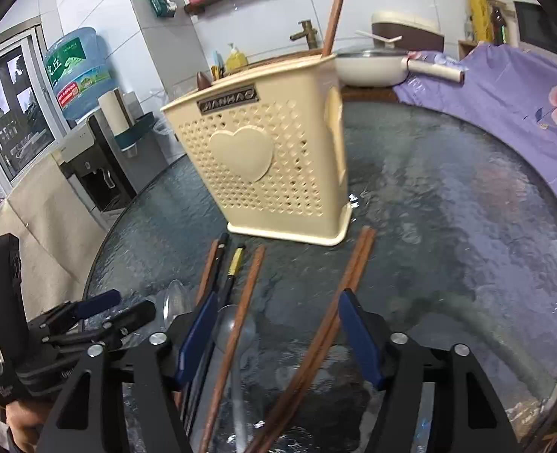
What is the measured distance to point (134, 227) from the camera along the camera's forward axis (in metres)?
0.35

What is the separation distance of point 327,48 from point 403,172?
0.625 feet

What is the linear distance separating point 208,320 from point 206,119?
5.51 inches

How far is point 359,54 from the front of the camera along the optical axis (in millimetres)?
513

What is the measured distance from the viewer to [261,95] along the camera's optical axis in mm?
129

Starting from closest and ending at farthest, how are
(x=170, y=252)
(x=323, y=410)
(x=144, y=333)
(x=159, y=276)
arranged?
(x=323, y=410), (x=144, y=333), (x=159, y=276), (x=170, y=252)

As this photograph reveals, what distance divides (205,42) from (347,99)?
852 millimetres

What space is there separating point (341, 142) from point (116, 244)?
376 millimetres

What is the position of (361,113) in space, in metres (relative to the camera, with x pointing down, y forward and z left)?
(-0.255, 0.454, -0.186)

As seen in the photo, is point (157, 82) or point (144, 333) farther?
point (157, 82)

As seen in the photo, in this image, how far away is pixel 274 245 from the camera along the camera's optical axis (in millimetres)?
233

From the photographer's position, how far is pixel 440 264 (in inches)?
6.46

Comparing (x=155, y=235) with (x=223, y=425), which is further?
(x=155, y=235)

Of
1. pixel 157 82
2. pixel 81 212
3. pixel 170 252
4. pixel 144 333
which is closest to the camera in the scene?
pixel 144 333

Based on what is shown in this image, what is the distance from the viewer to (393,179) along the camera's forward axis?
260 millimetres

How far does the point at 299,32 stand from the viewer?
0.79 m

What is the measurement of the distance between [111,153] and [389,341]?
936 millimetres

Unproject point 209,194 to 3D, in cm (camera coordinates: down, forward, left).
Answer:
(-4.9, 34.5, 10.6)

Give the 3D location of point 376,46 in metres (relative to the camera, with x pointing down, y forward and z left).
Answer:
(-0.630, 0.573, -0.340)

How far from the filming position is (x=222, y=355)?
0.16 metres

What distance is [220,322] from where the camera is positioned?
0.18 meters

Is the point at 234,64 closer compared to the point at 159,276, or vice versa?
the point at 159,276

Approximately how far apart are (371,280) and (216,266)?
146mm
